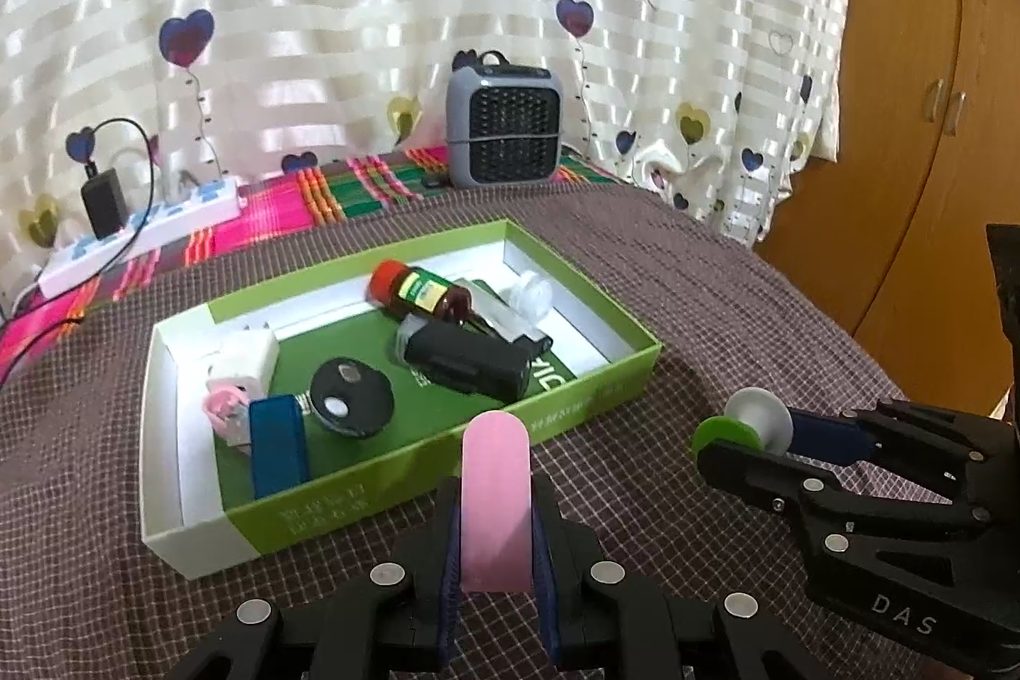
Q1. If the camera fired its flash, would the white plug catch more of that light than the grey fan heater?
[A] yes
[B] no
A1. A

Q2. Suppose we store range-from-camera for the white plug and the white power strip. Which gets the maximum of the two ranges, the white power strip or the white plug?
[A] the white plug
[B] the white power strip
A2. B

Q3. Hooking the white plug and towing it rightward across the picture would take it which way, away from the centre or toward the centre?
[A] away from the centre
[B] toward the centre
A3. B

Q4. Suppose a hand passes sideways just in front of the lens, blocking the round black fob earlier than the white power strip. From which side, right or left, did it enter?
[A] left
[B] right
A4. B

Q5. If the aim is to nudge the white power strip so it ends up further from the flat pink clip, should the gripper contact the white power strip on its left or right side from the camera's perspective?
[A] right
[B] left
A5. A

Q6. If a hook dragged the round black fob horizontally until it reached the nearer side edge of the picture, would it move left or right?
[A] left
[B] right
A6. A

